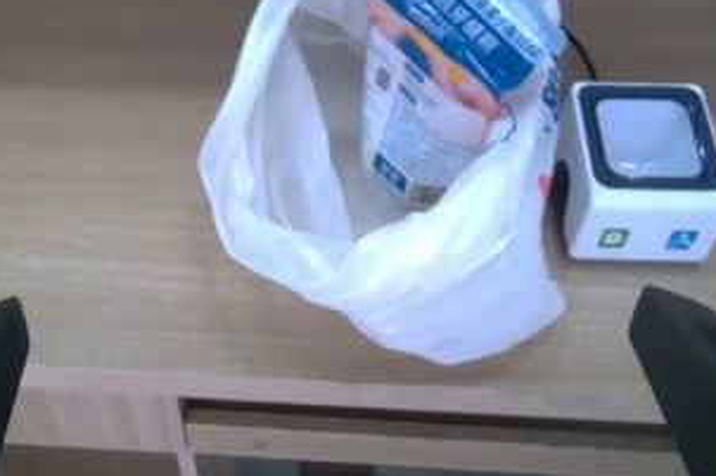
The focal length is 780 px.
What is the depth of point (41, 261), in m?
0.531
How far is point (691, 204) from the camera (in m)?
0.495
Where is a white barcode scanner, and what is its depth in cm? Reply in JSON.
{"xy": [650, 193], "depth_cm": 49.6}
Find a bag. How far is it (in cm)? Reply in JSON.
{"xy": [435, 278], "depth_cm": 42.8}
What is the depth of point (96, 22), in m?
0.685
